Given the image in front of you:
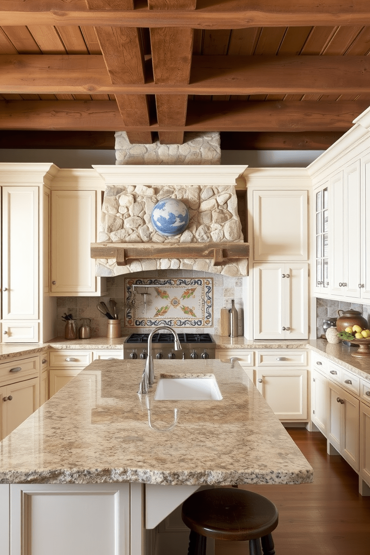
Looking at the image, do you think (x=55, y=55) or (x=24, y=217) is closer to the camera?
(x=55, y=55)

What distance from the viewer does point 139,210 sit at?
14.5 feet

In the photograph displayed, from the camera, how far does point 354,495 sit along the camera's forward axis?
10.2ft

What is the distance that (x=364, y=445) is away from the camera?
300cm

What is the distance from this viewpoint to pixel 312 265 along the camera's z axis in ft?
14.9

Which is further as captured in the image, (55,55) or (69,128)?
(69,128)

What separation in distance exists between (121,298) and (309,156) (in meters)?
2.51

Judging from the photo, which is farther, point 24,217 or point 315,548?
point 24,217

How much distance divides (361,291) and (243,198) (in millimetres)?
1974

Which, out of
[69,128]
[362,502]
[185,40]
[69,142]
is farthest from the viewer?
[69,142]

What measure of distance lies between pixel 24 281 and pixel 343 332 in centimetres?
286

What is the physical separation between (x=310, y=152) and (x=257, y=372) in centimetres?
241

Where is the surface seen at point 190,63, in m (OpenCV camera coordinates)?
(0.03, -1.22, 2.69)

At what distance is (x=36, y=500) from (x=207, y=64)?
108 inches

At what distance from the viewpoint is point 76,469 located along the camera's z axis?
1346mm

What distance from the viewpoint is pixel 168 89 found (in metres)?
3.03

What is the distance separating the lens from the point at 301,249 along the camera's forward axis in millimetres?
4555

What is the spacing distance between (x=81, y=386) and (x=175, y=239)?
223 centimetres

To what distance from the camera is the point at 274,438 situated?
1.63m

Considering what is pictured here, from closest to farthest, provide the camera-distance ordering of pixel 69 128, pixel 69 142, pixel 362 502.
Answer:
pixel 362 502 → pixel 69 128 → pixel 69 142

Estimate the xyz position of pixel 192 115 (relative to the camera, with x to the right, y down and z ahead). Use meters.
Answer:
(0.06, -1.36, 3.96)

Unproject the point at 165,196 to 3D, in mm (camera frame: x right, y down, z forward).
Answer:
(-183, -768, 4452)

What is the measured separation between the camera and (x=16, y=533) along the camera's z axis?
4.60ft
